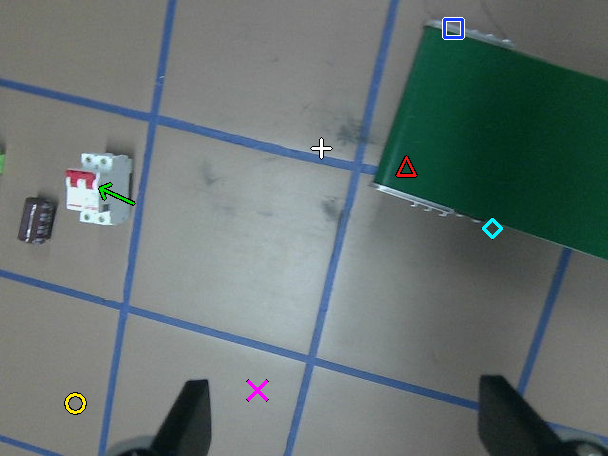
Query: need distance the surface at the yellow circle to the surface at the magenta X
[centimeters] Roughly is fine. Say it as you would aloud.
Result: Twenty-five centimetres
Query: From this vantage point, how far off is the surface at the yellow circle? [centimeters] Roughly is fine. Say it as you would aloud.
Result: Fifty-seven centimetres
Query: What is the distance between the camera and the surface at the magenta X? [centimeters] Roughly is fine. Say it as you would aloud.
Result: Fifty-four centimetres
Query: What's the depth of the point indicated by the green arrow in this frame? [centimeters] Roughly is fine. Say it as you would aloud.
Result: Forty-seven centimetres
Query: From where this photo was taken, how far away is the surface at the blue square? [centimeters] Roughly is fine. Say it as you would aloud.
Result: Forty-four centimetres
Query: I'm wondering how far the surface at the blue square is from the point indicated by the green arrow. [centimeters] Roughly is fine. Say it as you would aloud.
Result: Forty centimetres
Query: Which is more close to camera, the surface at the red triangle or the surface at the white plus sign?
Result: The surface at the red triangle
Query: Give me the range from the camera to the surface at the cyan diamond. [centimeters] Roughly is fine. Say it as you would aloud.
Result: Forty-eight centimetres
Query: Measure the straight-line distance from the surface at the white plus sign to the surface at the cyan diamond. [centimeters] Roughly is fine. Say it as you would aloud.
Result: Twenty-one centimetres
